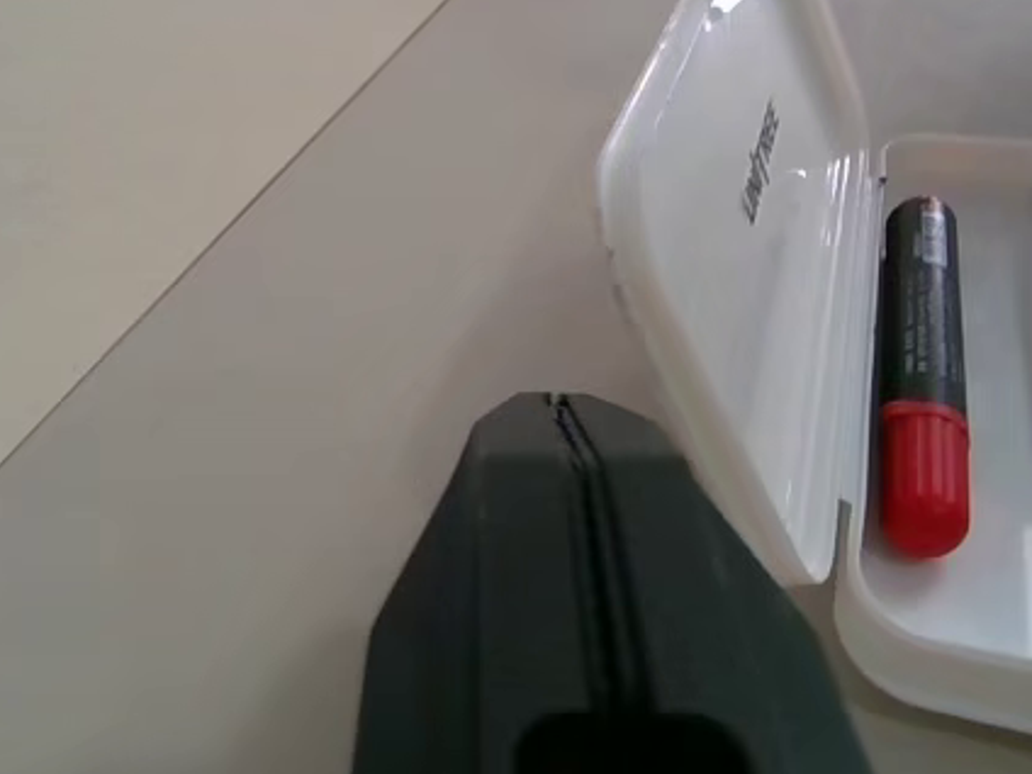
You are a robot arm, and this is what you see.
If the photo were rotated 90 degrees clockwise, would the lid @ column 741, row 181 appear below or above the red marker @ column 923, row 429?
above
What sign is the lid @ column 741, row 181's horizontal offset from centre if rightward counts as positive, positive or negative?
positive
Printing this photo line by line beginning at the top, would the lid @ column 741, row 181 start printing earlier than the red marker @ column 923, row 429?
yes
